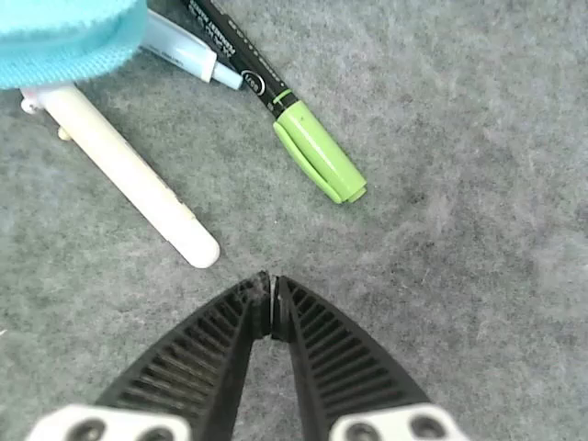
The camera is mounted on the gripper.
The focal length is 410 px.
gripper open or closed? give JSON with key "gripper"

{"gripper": "closed"}

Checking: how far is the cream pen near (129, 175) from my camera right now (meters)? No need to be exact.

approx. 0.13 m

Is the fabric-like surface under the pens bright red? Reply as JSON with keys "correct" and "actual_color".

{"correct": false, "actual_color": "grey"}

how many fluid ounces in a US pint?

16 fluid ounces

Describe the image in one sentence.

A robot gripper with black ribbed fingers points at a few pens or markers, partly covered by a light blue fuzzy item, on a mottled felt-like surface.

